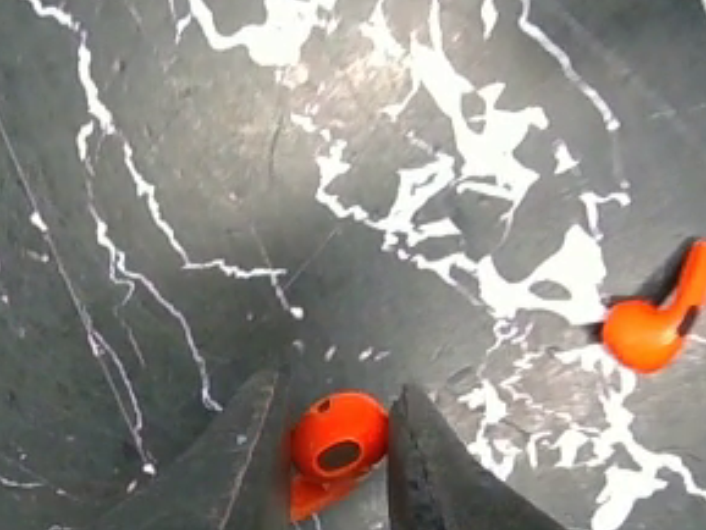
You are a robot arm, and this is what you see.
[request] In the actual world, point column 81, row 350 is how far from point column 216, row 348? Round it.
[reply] approx. 3 cm
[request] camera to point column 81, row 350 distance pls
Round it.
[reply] approx. 21 cm
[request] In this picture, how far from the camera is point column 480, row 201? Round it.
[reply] approx. 21 cm
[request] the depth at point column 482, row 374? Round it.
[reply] approx. 21 cm
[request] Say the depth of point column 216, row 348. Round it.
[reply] approx. 21 cm
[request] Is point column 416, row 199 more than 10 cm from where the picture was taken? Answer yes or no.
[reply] yes
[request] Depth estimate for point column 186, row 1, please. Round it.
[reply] approx. 20 cm
